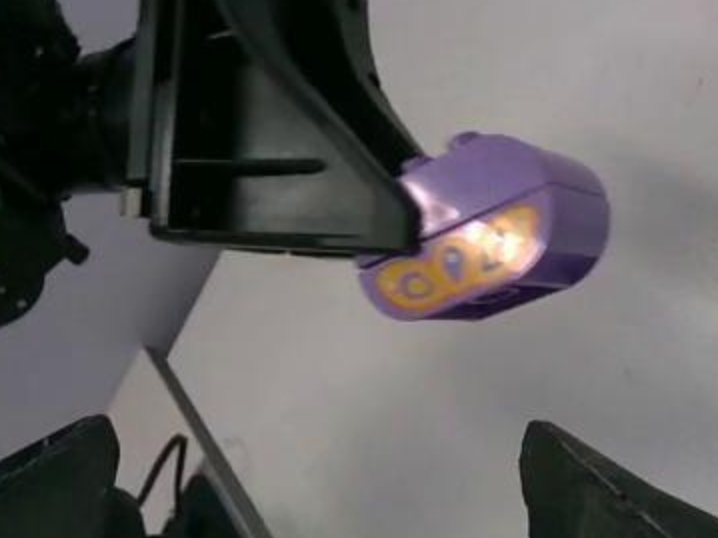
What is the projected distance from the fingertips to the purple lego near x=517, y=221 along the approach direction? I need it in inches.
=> 2.5 inches.
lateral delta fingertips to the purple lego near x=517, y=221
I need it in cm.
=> 4.7 centimetres to the right.
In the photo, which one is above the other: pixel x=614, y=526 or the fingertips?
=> The fingertips.
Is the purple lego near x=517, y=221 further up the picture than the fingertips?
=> Yes.
